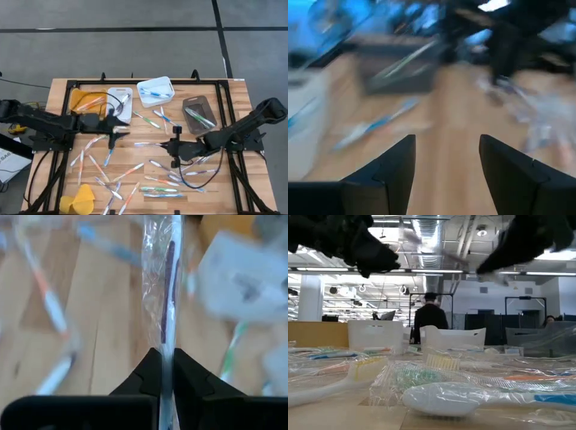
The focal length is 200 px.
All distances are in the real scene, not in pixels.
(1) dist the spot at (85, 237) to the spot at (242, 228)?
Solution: Approx. 44.3 cm.
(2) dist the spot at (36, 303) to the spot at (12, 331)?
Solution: Approx. 4.5 cm.
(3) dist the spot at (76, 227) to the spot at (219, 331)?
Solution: Approx. 31.5 cm.
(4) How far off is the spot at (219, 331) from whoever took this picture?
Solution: Approx. 33.7 cm.
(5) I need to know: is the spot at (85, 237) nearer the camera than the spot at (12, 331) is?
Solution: No.
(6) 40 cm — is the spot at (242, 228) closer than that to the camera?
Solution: No.
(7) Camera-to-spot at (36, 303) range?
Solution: Approx. 24.7 cm.
